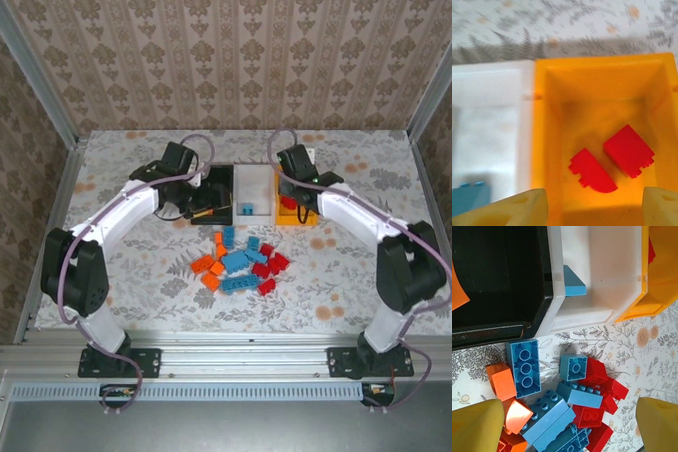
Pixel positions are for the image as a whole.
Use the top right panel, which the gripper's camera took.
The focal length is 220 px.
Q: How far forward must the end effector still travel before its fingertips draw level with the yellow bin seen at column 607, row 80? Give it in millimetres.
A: 132
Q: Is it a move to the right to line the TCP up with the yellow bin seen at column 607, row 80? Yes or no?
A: yes
